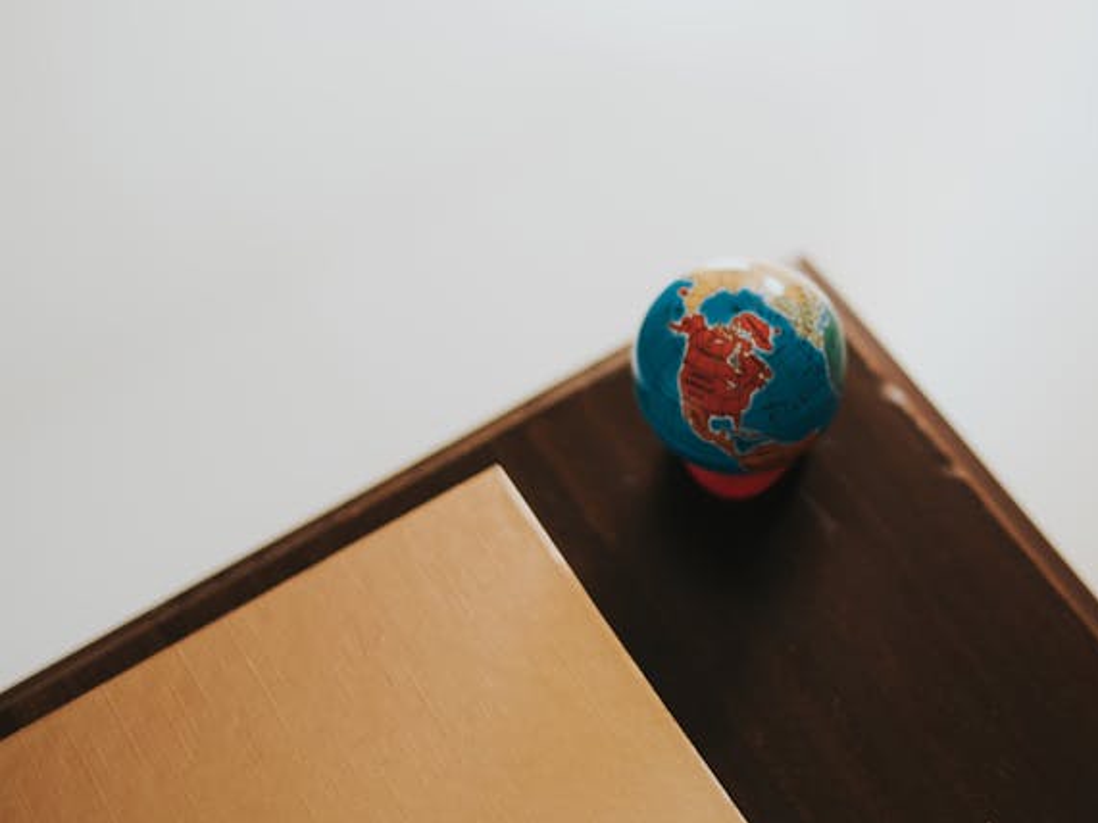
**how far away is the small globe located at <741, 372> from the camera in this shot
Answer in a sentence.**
In this image, the depth of the small globe located at <741, 372> is roughly 569 millimeters.

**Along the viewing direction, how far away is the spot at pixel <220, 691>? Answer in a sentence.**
The distance between the camera and the spot at pixel <220, 691> comes out to 576 millimeters.

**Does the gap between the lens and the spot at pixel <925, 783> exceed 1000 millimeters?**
no

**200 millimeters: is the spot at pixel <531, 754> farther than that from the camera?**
yes

